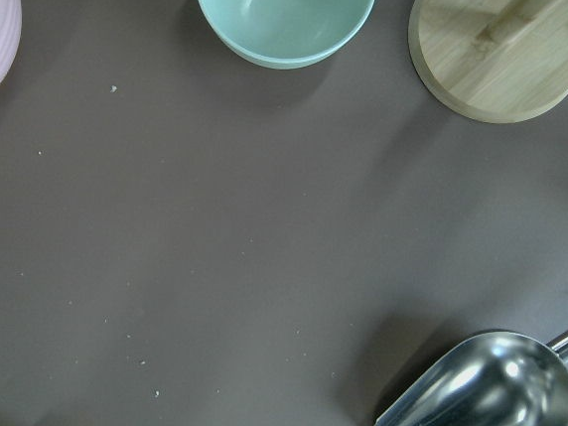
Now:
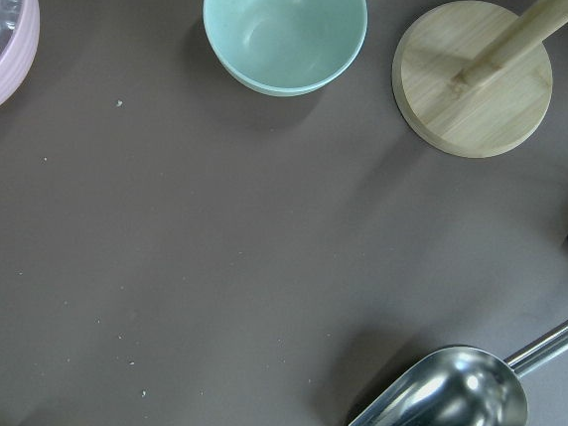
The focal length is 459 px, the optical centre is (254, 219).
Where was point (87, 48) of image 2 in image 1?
[77, 30]
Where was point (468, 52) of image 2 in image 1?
[493, 5]
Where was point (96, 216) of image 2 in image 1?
[97, 210]
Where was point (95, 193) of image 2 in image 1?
[94, 185]
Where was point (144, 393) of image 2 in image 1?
[157, 393]
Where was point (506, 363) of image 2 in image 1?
[550, 348]
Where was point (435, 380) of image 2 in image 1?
[471, 368]
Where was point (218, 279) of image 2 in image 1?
[230, 270]
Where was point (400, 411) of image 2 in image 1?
[434, 402]
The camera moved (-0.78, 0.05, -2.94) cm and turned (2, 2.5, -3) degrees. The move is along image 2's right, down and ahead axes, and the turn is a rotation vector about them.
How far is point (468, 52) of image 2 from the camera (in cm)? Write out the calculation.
Same point in image 1: (493, 5)
Lens distortion: small
Corrected for the turn = (493, 5) rotated by (-2, -2.5, 3) degrees = (475, 40)
Shift in y = 40 - 52 = -12 px
Pixels from centre = 40 - 219 = -179 px
Depth = (focal length * move down - pixels from centre * move ahead) / shift = (459 * 0.05 - (-179) * (-2.94)) / (-12) = (22.95 - 526.26) / (-12) = -503.31 / (-12) = 41.9 cm
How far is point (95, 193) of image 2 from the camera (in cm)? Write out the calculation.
Same point in image 1: (94, 185)
Lens distortion: small
Corrected for the turn = (94, 185) rotated by (-2, -2.5, 3) degrees = (73, 192)
Shift in x = 73 - 95 = -22 px
Pixels from centre = 73 - 254 = -181 px
Depth = (focal length * move right - pixels from centre * move ahead) / shift = (459 * (-0.78) - (-181) * (-2.94)) / (-22) = (-358.02 - 532.14) / (-22) = -890.16 / (-22) = 40.5 cm
